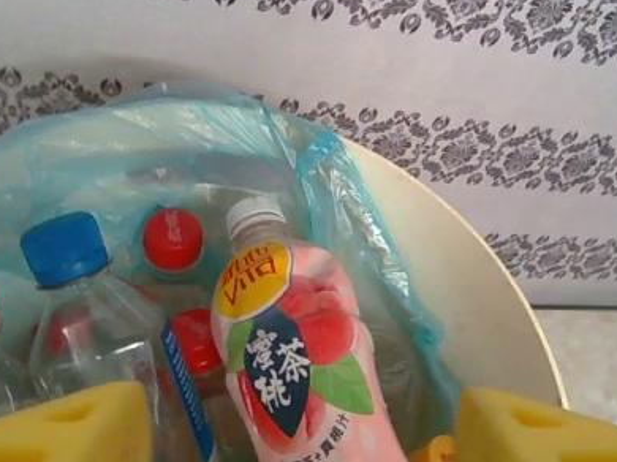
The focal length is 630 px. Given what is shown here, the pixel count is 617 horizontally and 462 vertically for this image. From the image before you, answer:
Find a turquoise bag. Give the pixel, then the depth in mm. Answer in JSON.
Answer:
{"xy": [8, 184], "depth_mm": 237}

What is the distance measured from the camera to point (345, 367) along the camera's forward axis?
0.801 feet

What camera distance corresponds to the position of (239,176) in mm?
295

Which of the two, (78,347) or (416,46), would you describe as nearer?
(78,347)

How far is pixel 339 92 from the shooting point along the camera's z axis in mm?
425

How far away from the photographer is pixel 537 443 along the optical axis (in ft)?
0.244

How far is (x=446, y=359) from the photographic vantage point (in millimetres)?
311

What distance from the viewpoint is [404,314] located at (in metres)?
0.315

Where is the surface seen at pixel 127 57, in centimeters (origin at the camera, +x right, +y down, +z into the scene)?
(-11.1, -10.6, 37.3)

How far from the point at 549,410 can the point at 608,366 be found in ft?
2.191

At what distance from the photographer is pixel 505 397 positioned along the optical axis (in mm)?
88

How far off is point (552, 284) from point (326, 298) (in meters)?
0.510

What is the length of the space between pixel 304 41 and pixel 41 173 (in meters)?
0.198

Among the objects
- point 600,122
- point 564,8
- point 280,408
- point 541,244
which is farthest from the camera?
point 541,244

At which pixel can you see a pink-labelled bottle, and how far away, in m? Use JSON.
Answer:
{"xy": [309, 405], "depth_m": 0.235}

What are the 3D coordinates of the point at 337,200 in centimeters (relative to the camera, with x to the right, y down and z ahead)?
(1.4, -1.5, 29.6)

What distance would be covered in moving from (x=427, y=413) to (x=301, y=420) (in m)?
0.105

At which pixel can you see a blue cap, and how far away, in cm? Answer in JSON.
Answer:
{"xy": [64, 247], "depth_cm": 24.5}

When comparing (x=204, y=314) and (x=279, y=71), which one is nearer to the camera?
(x=204, y=314)

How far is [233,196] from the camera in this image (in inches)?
11.61
